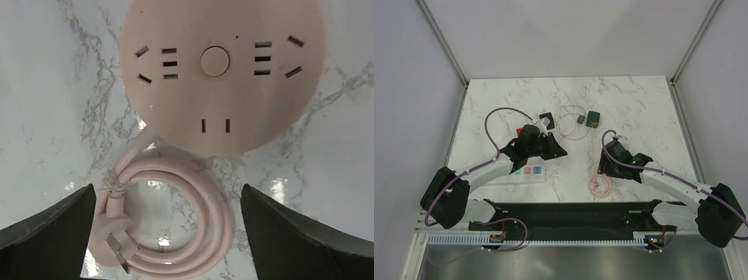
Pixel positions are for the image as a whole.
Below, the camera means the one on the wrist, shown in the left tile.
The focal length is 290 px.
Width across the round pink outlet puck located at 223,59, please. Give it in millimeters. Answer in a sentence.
The true width of the round pink outlet puck located at 223,59 is 14 millimeters.
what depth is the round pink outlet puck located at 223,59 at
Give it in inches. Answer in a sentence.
Measured from the camera, the round pink outlet puck located at 223,59 is 5.4 inches away.
